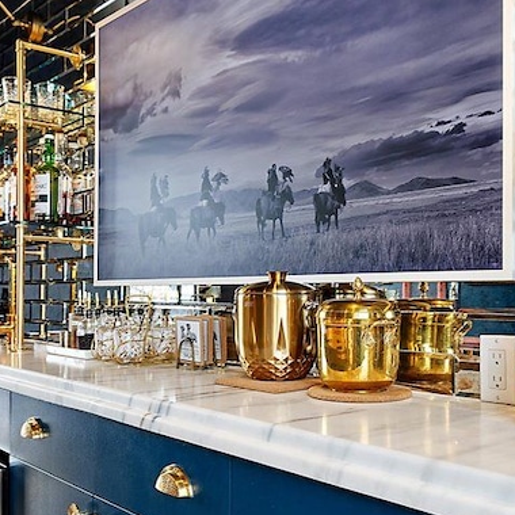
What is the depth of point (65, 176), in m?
2.535
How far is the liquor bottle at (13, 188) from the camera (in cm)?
269.3
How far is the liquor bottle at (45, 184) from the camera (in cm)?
255.9
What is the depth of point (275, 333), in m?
1.406
